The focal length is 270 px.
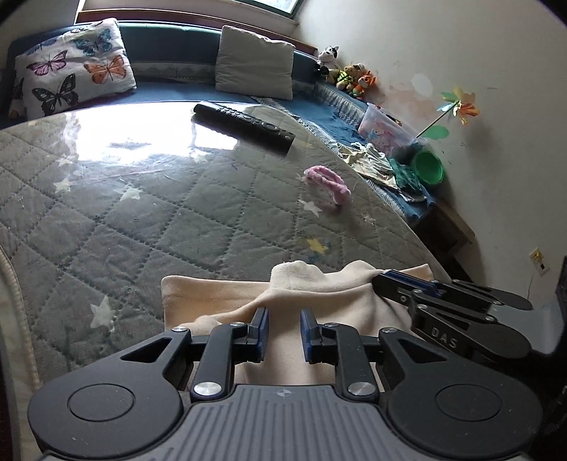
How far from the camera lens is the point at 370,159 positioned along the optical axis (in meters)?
1.370

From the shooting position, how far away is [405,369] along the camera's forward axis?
6.6 centimetres

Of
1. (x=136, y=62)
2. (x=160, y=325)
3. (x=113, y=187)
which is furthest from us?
(x=136, y=62)

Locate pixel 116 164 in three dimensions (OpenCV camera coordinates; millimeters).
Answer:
(-179, -89, 225)

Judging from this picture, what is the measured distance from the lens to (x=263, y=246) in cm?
23.5

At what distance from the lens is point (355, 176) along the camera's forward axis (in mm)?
424

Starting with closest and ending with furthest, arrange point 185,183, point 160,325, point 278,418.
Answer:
point 278,418 < point 160,325 < point 185,183

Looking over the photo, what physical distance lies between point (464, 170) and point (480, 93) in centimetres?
56.4

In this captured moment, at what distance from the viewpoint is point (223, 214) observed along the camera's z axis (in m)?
0.241

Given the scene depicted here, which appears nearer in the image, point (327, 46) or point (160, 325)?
point (160, 325)

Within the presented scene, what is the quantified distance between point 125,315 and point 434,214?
1716 mm

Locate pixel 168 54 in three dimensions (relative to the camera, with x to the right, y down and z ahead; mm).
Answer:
(-714, -1184, 1162)

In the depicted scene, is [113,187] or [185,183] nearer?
[113,187]

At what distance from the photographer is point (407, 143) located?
1.438m

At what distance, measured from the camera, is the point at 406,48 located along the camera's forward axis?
138.5 cm

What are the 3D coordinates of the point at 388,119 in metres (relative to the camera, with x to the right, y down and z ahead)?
(0.673, -0.846, 1.479)

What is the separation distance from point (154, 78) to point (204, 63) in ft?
1.142

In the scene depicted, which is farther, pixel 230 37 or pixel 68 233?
pixel 230 37

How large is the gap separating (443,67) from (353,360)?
204.4cm

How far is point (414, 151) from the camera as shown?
1.482m

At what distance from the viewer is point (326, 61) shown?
6.036 ft

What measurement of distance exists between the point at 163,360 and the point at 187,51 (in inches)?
71.13

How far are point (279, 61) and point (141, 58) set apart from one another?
0.943 meters
